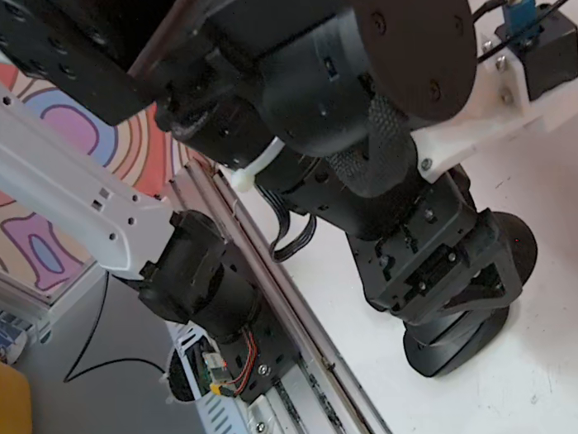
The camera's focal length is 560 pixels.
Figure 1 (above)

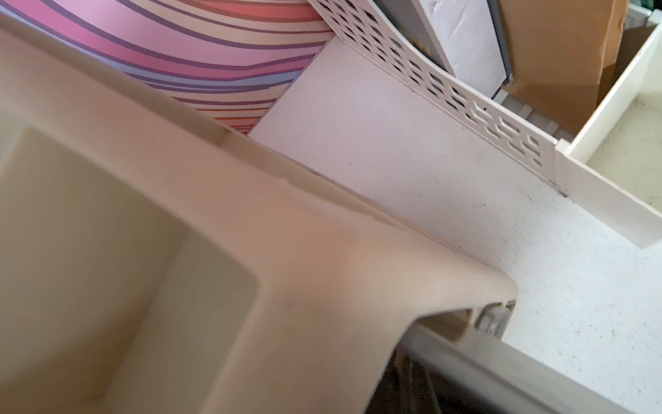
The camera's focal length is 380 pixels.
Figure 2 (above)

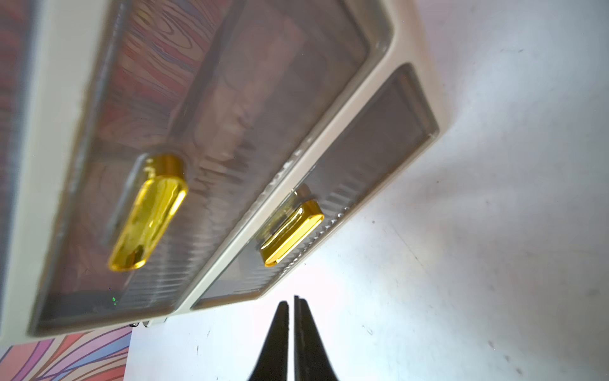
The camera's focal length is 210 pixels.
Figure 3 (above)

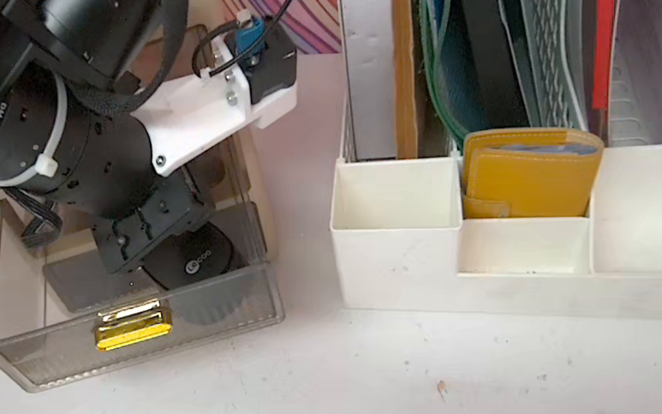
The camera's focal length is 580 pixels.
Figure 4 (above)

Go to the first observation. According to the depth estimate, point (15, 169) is 17.5 in from the camera.
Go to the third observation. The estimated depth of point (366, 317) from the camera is 5.8 in.
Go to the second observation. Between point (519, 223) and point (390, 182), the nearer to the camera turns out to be point (519, 223).
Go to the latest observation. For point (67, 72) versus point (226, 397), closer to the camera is point (67, 72).
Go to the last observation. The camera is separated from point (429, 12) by 15.4 in.
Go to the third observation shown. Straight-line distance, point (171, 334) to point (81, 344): 11.7 in.
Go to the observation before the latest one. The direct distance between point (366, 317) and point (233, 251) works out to 4.0 in.
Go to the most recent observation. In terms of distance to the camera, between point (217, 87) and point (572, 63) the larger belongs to point (572, 63).
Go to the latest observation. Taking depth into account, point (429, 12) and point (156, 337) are 10.1 in apart.
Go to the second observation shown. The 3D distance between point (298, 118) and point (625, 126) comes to 11.4 in.
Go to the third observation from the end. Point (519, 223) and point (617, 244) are 2.5 in apart.
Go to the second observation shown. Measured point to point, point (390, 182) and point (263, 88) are 7.3 in apart.
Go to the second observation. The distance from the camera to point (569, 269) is 9.5 in.
